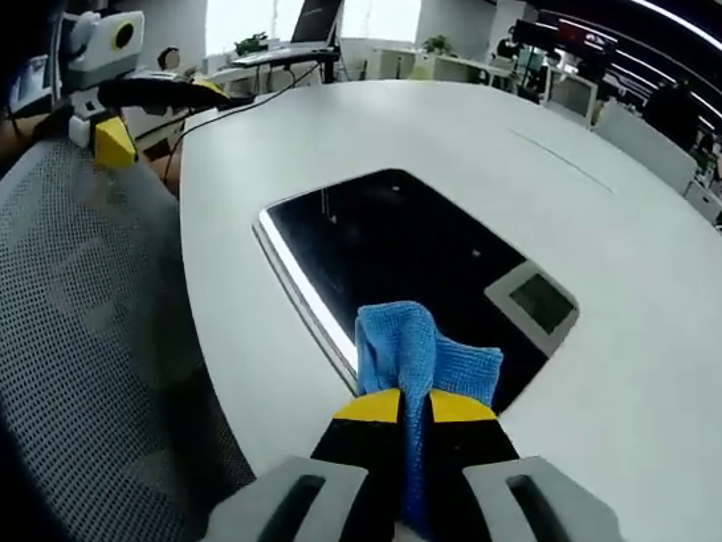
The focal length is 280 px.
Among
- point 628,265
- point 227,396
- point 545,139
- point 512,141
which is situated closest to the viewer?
point 227,396

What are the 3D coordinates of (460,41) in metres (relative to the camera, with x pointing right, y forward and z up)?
(1.837, 4.033, 4.748)

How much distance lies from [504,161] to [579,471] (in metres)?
0.38

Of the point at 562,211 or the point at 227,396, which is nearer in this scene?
the point at 227,396

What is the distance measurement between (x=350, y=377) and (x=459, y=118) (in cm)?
52.3

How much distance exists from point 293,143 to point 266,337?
28.6 centimetres

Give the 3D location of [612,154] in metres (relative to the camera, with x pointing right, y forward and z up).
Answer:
(0.723, 0.513, 0.349)

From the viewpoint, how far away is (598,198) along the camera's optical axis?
291 mm

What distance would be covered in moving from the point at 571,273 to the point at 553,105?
7.332 feet

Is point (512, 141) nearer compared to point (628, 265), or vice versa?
point (628, 265)

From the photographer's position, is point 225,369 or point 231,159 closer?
point 225,369

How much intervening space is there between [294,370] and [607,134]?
120.5 cm

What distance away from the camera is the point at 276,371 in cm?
14.0

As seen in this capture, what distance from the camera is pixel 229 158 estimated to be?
12.73 inches

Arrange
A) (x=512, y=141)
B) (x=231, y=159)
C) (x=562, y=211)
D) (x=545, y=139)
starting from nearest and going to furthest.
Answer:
(x=562, y=211) → (x=231, y=159) → (x=512, y=141) → (x=545, y=139)

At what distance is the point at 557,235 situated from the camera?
0.22m

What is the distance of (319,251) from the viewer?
0.20m

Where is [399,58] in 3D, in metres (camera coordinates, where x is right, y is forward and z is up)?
(0.516, 3.737, 3.620)

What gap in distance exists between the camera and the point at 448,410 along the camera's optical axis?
8.1 cm

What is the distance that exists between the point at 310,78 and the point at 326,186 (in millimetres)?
3388

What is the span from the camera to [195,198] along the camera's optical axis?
25.9cm

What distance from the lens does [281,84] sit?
2684mm

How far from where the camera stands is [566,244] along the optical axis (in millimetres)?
213
